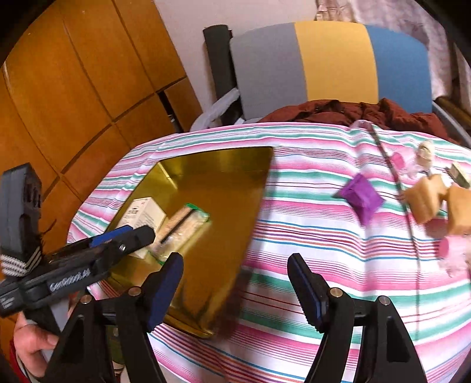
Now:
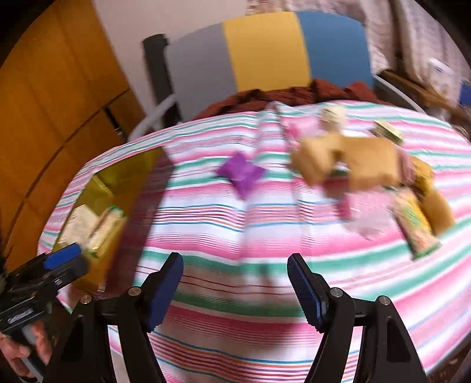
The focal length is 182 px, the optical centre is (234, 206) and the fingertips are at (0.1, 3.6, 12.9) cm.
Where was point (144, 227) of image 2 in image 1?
[255, 242]
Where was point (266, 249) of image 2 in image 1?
[391, 282]
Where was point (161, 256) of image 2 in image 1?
[284, 284]
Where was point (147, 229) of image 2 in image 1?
[258, 246]
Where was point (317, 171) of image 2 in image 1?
[428, 211]
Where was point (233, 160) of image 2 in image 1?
[359, 182]
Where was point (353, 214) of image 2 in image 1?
[447, 254]
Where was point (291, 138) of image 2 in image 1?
[396, 168]
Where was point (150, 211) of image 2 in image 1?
[260, 223]
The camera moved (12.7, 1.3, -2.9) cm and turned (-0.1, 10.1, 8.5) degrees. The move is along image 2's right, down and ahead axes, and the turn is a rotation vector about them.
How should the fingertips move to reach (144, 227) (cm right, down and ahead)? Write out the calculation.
Same point in image 1: (255, 242)
Lens distortion: too large to triangulate
Estimated depth ~ 23.7 cm
Right of the camera ~ -12.9 cm
Down from the camera ~ 3.0 cm
From the fingertips = (right, down, depth) - fingertips = (-12.9, 3.0, 23.7) - (0.1, 3.6, 12.9) = (-13.0, -0.6, 10.8) cm
Would closing now pinch that exact spot? no
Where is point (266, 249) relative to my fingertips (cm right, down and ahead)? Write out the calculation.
Same point in image 1: (391, 282)
Lens distortion: too large to triangulate
Estimated depth ~ 19.1 cm
Right of the camera ~ 3.5 cm
Down from the camera ~ 4.7 cm
From the fingertips = (right, down, depth) - fingertips = (3.5, 4.7, 19.1) - (0.1, 3.6, 12.9) = (3.4, 1.1, 6.2) cm
Would closing now pinch that exact spot? no
